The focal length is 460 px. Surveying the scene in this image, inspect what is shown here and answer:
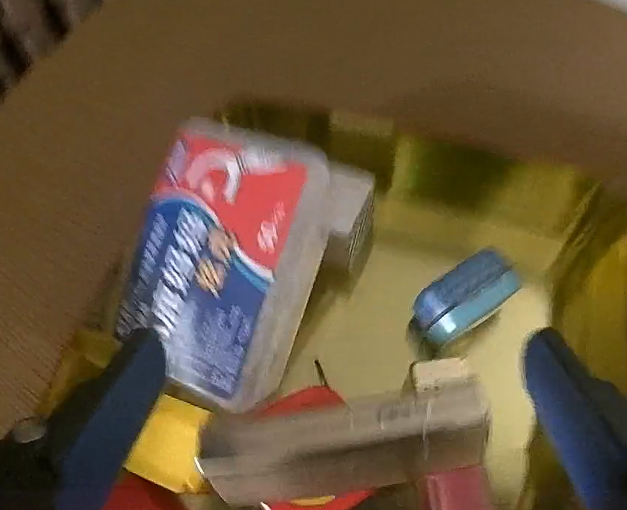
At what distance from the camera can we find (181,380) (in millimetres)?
153

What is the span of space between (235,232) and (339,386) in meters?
0.075

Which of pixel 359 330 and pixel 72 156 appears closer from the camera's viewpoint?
pixel 359 330

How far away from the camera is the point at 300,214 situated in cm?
15.4

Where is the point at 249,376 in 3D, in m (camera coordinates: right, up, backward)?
(-0.022, -0.041, -0.150)

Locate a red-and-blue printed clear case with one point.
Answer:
(231, 265)

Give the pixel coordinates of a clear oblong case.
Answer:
[349, 436]

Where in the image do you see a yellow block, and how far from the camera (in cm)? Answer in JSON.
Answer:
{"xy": [171, 443], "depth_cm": 14.1}

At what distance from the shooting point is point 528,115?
23.8 centimetres

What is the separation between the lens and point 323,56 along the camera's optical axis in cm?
27.7

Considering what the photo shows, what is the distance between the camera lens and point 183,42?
30.3 centimetres

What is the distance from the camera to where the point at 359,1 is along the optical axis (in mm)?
308

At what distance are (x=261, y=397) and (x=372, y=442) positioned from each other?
5.1cm

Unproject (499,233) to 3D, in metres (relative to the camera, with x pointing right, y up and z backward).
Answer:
(0.085, 0.009, -0.200)

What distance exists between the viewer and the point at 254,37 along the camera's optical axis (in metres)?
0.296

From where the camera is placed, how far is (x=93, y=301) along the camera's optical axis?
0.208m

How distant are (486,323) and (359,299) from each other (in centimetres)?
5.5

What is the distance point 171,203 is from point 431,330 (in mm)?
105

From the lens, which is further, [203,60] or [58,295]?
[203,60]

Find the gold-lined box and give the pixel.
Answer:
[594,220]

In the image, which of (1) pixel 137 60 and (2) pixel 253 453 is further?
(1) pixel 137 60

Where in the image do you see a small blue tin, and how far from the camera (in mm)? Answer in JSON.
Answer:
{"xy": [464, 298], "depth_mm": 162}
